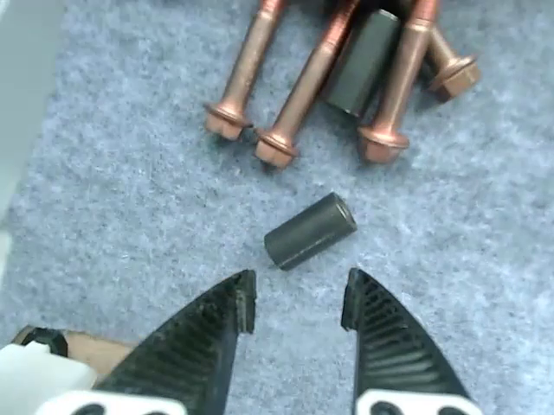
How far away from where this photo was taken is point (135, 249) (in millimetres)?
179

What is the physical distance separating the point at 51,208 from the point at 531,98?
0.667 ft

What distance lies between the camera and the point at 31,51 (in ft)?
0.539

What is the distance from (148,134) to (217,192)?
0.124ft

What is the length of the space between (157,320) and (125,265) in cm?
3.0

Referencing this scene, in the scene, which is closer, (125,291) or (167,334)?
(167,334)

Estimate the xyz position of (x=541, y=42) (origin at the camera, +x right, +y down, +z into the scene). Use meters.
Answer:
(0.088, -0.057, 0.135)

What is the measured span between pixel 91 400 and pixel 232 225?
3.99 inches

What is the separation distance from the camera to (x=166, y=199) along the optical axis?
170 mm

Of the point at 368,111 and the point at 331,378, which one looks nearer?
the point at 368,111

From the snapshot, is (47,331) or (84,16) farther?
(47,331)

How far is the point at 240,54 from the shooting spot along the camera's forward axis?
143 mm

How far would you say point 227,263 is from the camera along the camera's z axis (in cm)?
17.3

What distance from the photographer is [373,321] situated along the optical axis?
0.332 ft

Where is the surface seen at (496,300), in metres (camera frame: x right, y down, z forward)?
(0.084, 0.037, 0.158)

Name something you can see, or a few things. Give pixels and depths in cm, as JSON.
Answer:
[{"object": "loose sleeve", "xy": [311, 230], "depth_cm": 15.0}, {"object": "dark sleeve", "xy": [363, 63], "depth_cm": 13.2}]

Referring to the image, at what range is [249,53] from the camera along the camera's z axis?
0.464 ft

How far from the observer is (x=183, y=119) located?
0.527 feet
